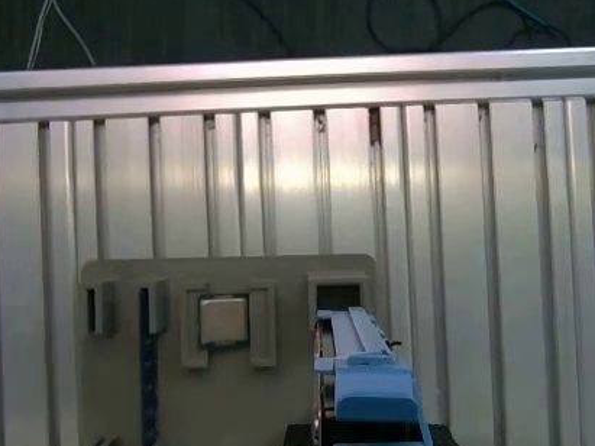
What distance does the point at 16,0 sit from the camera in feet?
4.25

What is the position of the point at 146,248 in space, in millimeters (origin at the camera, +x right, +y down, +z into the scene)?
(-108, 18, 419)

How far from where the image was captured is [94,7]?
50.60 inches

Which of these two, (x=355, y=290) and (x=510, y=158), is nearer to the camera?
(x=355, y=290)

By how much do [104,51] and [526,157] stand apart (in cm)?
109.7

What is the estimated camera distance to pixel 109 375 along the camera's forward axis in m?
0.41

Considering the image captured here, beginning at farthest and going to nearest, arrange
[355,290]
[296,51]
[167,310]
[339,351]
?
[296,51]
[167,310]
[355,290]
[339,351]

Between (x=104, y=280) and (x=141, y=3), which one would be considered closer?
(x=104, y=280)

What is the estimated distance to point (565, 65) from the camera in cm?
41.1

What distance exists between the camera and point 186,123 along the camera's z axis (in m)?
0.42

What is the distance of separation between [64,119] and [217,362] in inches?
8.18

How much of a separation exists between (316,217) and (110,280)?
15.1cm

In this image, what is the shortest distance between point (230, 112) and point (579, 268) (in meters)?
0.28

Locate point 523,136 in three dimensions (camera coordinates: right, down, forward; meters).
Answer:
(0.165, -0.063, 0.412)

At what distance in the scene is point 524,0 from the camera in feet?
4.11

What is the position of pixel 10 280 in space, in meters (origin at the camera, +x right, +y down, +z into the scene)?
(-0.206, 0.041, 0.422)

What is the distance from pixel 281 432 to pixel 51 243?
21.4 cm

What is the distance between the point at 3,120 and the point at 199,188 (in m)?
0.15

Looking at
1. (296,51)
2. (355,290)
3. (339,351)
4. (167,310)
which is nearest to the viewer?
(339,351)

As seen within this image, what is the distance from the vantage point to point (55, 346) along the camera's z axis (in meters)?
0.42

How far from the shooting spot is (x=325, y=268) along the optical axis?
1.321 ft

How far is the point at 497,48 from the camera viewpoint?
1.25m

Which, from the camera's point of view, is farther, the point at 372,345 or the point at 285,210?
the point at 285,210
